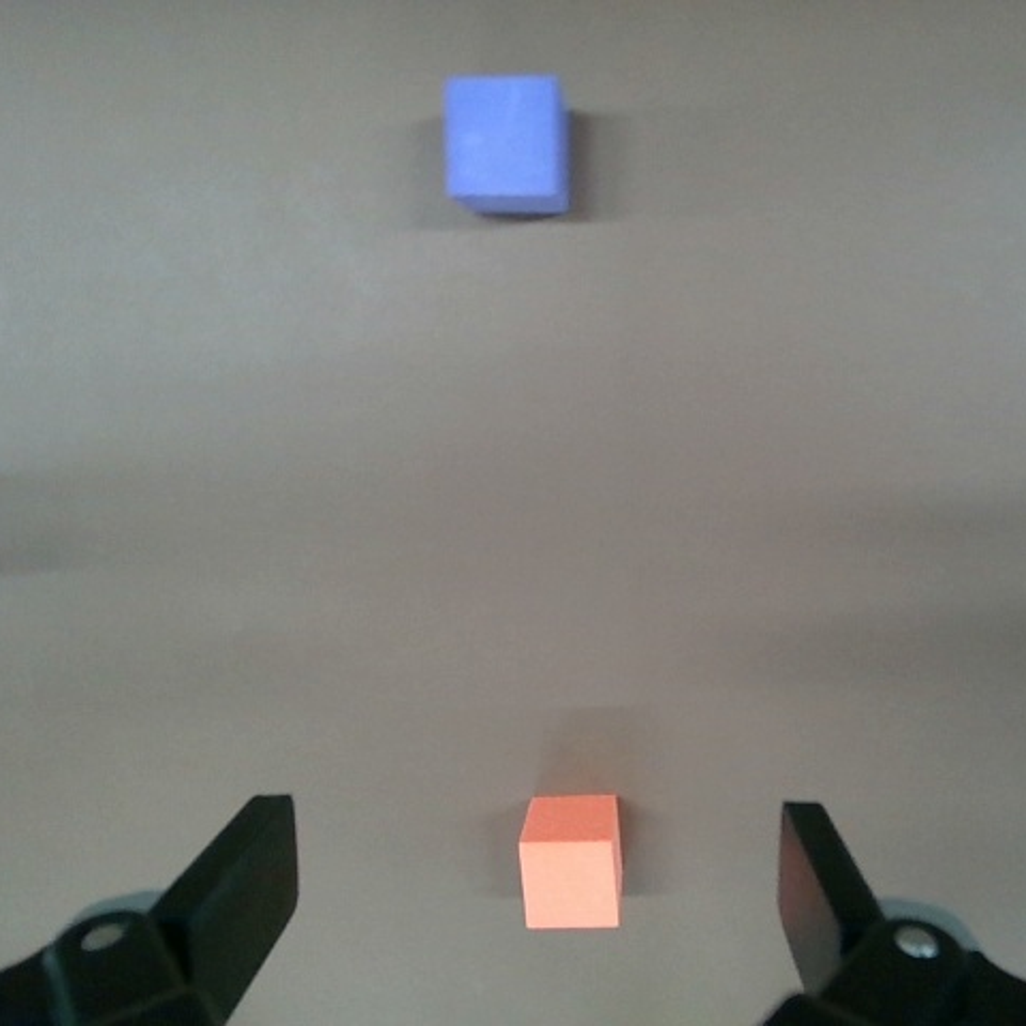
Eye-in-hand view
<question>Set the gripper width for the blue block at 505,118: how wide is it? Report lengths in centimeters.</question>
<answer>6.5 centimeters</answer>
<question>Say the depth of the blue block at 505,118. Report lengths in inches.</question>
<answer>17.3 inches</answer>
